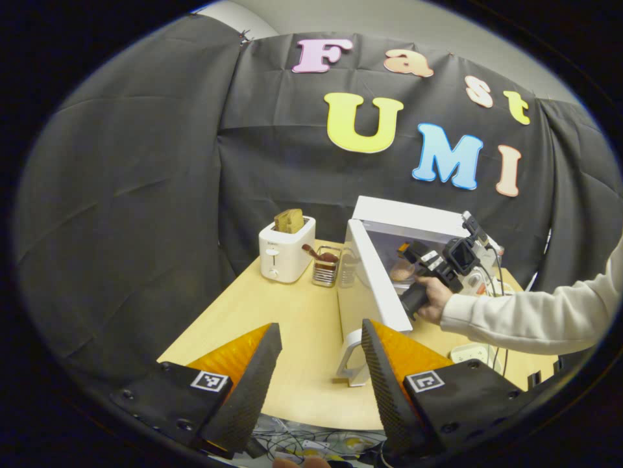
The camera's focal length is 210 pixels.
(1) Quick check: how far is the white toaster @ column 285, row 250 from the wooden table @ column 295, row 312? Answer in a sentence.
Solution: The distance of the white toaster @ column 285, row 250 from the wooden table @ column 295, row 312 is about 214 millimetres.
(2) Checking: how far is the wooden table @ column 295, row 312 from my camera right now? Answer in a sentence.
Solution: The wooden table @ column 295, row 312 lies at roughly 567 millimetres from the camera.
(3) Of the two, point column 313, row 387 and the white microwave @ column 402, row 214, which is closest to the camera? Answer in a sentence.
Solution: From the camera's viewpoint, the closer of point column 313, row 387 and the white microwave @ column 402, row 214 is point column 313, row 387.
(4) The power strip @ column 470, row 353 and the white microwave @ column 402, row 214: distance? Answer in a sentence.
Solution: The direct distance between the power strip @ column 470, row 353 and the white microwave @ column 402, row 214 works out to 557 millimetres.
